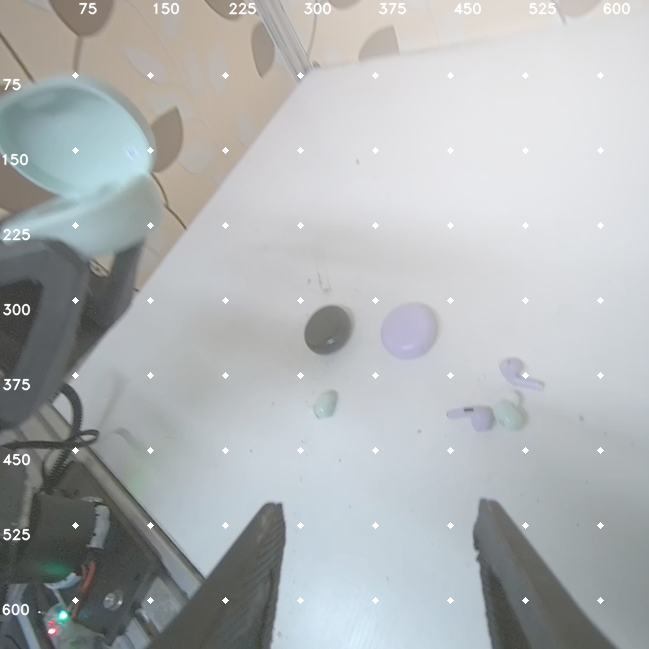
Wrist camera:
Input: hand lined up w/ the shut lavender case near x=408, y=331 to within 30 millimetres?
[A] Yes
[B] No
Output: B
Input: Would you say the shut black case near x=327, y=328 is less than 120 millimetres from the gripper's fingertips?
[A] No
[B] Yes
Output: A
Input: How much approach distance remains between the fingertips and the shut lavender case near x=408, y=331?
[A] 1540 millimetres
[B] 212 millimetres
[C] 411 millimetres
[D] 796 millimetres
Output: B
